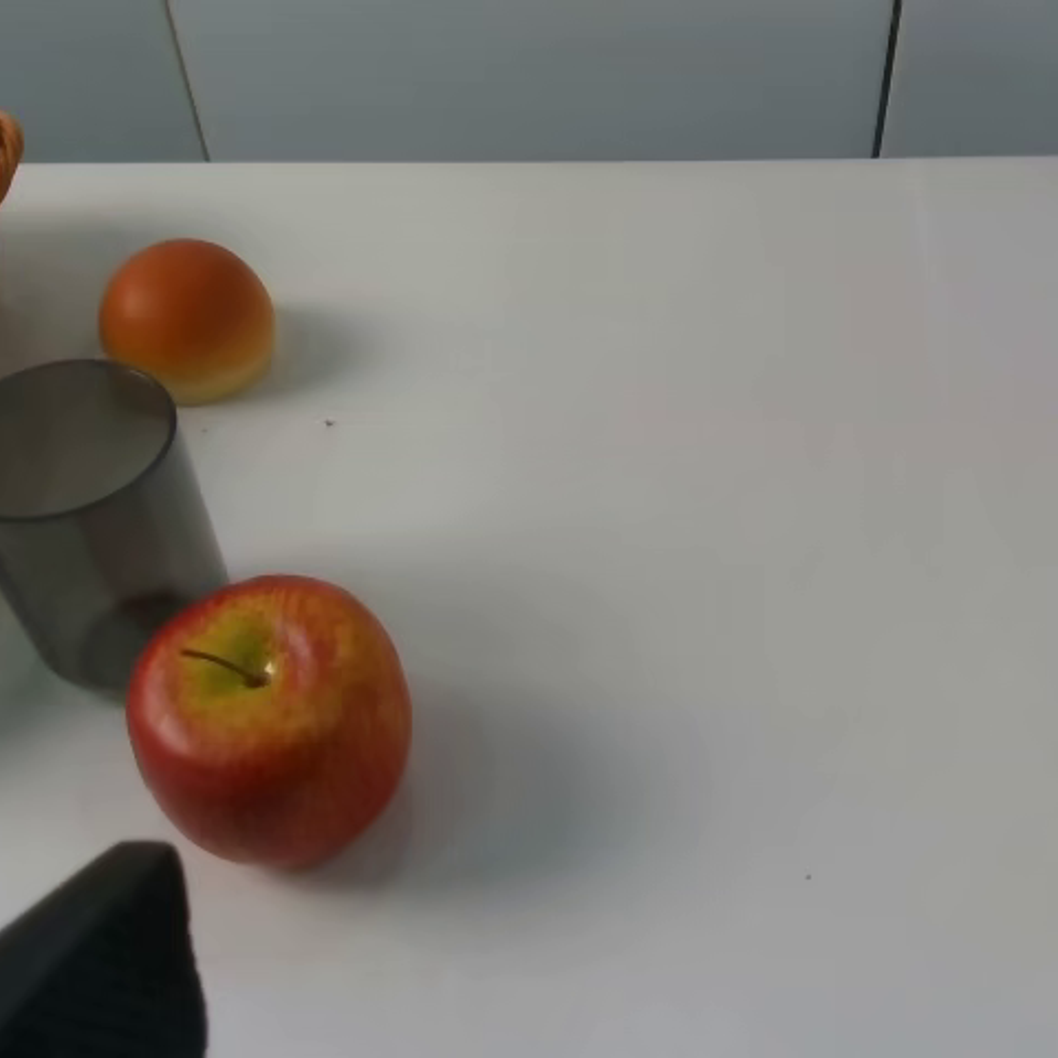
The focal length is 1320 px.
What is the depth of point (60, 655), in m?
0.43
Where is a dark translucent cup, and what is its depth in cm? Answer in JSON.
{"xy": [80, 519], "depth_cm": 37.5}
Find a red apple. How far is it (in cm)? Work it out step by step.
Position in the image: (267, 719)
Opposite edges: (210, 596), (338, 852)
Apparent span = √((338 − 210)² + (852 − 596)²) = 286 px
True span ≈ 8.2 cm
Depth = focal length × true span / apparent span = 1320 × 8.2 / 286 = 37.8 cm
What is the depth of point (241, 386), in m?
0.54
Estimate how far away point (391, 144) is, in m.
0.80
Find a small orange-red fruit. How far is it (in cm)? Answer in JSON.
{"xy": [190, 320], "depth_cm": 51.7}
